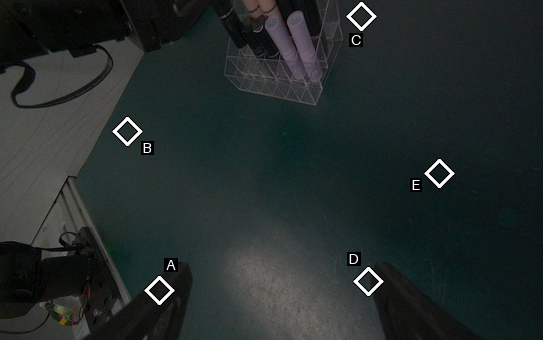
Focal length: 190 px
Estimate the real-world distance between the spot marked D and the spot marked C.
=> 310 millimeters
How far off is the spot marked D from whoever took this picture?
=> 183 millimeters
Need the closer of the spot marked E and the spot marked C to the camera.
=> the spot marked E
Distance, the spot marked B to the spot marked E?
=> 591 millimeters
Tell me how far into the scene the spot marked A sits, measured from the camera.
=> 66 millimeters
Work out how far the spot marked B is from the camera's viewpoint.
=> 458 millimeters
